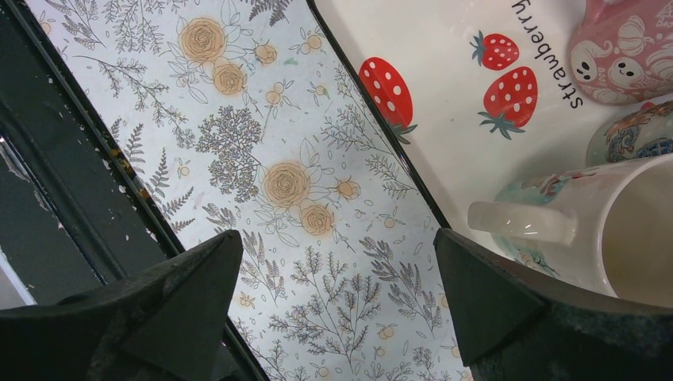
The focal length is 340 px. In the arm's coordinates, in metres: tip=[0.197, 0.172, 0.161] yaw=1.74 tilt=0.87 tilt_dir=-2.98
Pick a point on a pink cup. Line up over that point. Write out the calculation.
Pink cup: pixel (620, 45)
Spot straight below the gripper: (339, 214)
Gap right in the picture ≈ 0.203 m
Gap up in the picture ≈ 0.123 m
Picture right, in the arm's axes = (cos(yaw), sin(yaw)) = (cos(1.74), sin(1.74)) = (-0.168, 0.986)
Picture up, in the arm's axes = (-sin(yaw), cos(yaw)) = (-0.986, -0.168)
Move = gap right × picture right + gap up × picture up = 0.203 × (-0.168, 0.986) + 0.123 × (-0.986, -0.168) = (-0.155, 0.179) m
Target = tip + move = (0.197, 0.172) + (-0.155, 0.179) = (0.042, 0.351) m
Length of the move = √((-0.155)² + 0.179²) = 0.237 m
Lined up before the move (within 0.02 m)? 0.237 ≥ 0.02, so no
